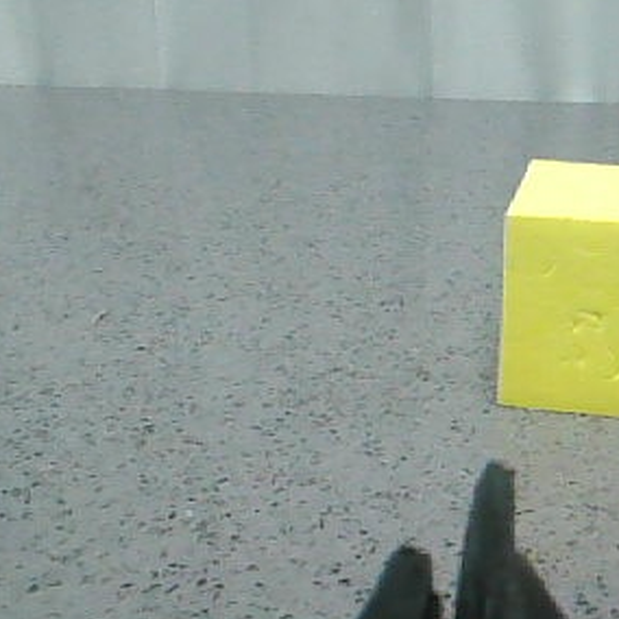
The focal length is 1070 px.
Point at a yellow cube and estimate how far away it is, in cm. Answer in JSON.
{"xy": [611, 249], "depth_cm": 30.0}
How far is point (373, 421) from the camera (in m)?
0.318
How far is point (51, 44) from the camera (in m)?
0.723
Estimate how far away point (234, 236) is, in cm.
46.6
